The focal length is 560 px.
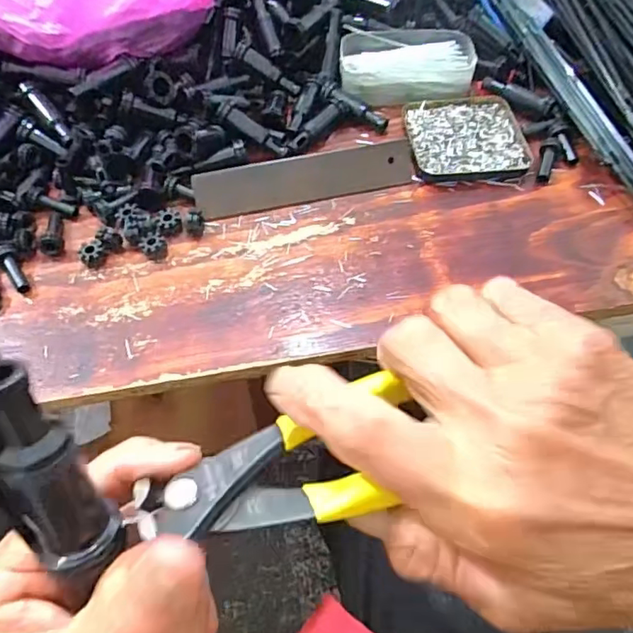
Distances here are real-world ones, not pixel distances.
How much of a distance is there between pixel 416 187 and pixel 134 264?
9.21 inches

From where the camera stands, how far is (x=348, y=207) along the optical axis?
452 millimetres

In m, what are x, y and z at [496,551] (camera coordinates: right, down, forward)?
(0.048, 0.063, 0.150)

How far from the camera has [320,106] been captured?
497 mm

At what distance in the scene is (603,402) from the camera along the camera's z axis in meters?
0.162

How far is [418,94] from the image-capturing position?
1.665 feet

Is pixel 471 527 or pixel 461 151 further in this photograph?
pixel 461 151

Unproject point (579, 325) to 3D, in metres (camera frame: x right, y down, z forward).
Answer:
(0.082, 0.003, 0.175)

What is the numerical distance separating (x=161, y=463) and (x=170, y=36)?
42.9 centimetres

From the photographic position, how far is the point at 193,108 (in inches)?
18.91

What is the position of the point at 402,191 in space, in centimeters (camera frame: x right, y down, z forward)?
(7.1, -10.3, 46.0)

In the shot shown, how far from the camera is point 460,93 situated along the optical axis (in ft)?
1.676

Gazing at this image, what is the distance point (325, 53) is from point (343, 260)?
22.2 centimetres

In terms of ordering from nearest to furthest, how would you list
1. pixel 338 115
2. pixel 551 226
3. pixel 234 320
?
1. pixel 234 320
2. pixel 551 226
3. pixel 338 115

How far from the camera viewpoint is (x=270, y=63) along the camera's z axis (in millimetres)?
512

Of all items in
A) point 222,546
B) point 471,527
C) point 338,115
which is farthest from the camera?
point 222,546

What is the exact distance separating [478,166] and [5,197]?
37.9 centimetres

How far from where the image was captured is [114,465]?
181 mm

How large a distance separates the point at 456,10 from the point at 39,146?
398mm

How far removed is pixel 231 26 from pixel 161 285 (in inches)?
10.58

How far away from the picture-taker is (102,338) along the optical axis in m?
0.387

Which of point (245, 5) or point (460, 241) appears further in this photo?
point (245, 5)

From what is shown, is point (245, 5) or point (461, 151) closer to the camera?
point (461, 151)
